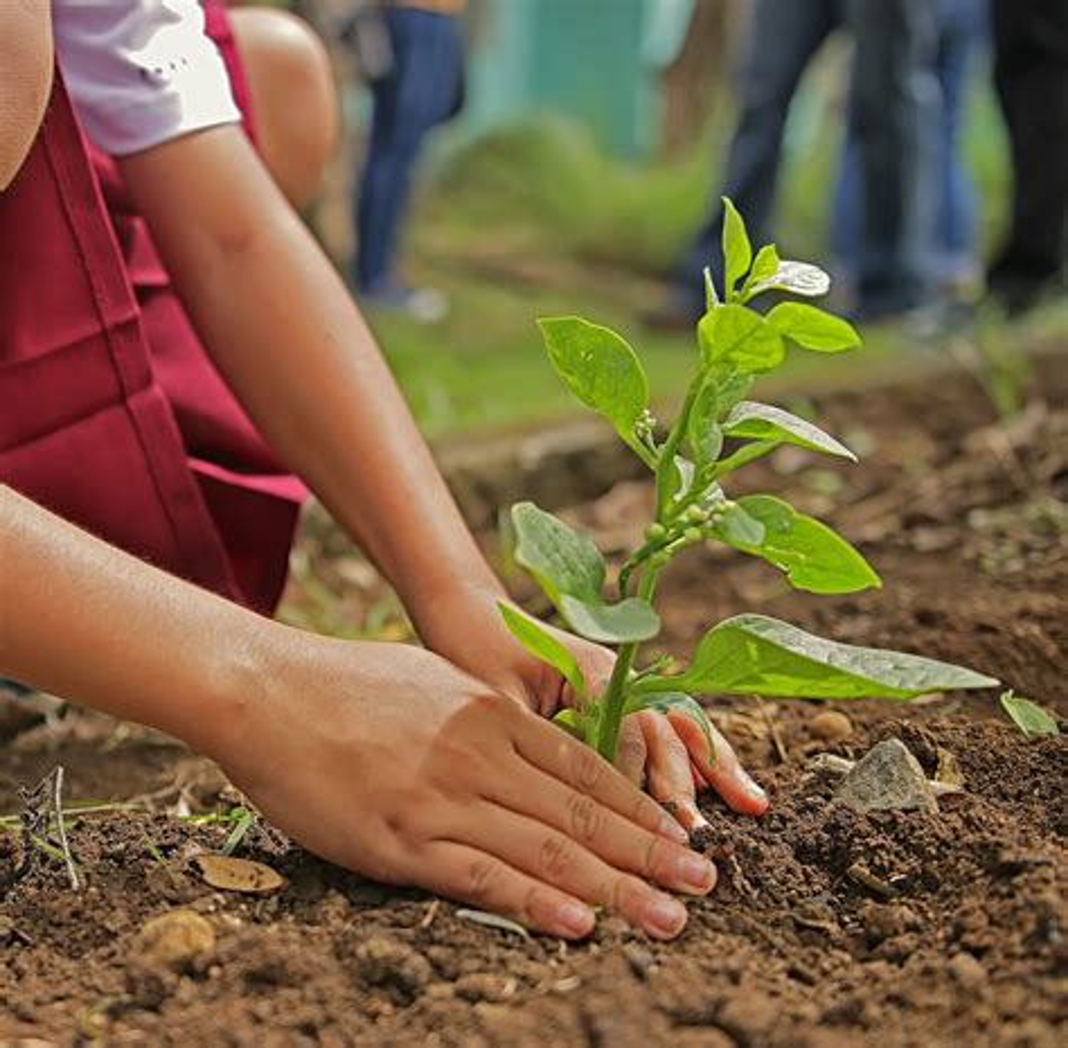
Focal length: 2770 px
Operator: For the gray stone, is its width over 2 in? Answer yes or no.
Robot: no
Operator: Now find how far the small pebble at pixel (174, 940) is from the young seedling plant at pixel (708, 517). Use inches. Tell me briefly.
Robot: roughly 9.1 in
Operator: How wide must the gripper open to fit around the small pebble at pixel (174, 940)? Use inches. Tell me briefly.
Robot: Looks like 1.1 in.
Operator: Does the young seedling plant fit in 20 in of space side to side? Answer yes or no.
Robot: yes
Operator: Along the viewing direction, how far away is the gray stone? Use inches. Tell me briefly.
Robot: Roughly 40.6 in from the viewpoint.
Operator: Camera distance of the young seedling plant? Use inches. Tell me briefly.
Robot: About 36.9 in.
